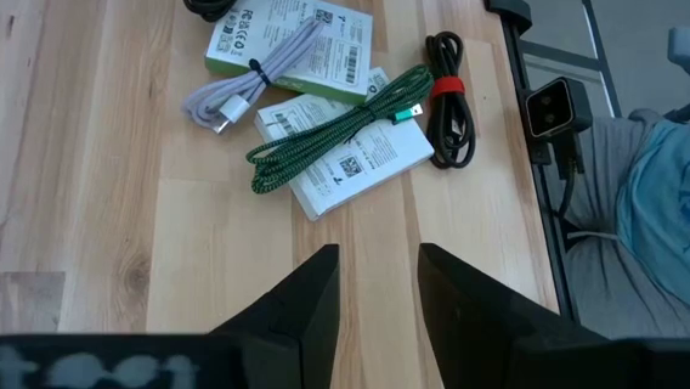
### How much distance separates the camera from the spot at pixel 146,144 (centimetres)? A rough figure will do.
From the viewpoint of this photo, the spot at pixel 146,144 is 26 cm away.

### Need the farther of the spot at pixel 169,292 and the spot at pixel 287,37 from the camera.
Checking the spot at pixel 169,292 against the spot at pixel 287,37, the farther from the camera turns out to be the spot at pixel 287,37.

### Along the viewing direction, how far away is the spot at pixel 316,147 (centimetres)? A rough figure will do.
The spot at pixel 316,147 is at a depth of 27 cm.

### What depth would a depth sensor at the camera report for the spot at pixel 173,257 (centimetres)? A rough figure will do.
Measured from the camera, the spot at pixel 173,257 is 24 cm away.

